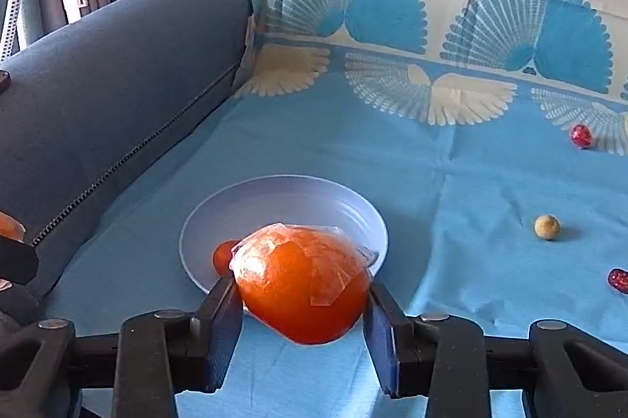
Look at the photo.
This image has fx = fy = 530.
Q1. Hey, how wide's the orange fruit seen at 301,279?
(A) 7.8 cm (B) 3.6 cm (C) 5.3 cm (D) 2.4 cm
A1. (B) 3.6 cm

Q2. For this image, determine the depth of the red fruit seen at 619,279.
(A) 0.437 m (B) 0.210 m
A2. (A) 0.437 m

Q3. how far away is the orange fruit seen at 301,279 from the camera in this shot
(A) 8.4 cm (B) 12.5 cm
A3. (B) 12.5 cm

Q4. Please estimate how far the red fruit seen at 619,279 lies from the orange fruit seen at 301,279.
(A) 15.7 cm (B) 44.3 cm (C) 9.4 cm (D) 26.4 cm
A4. (B) 44.3 cm

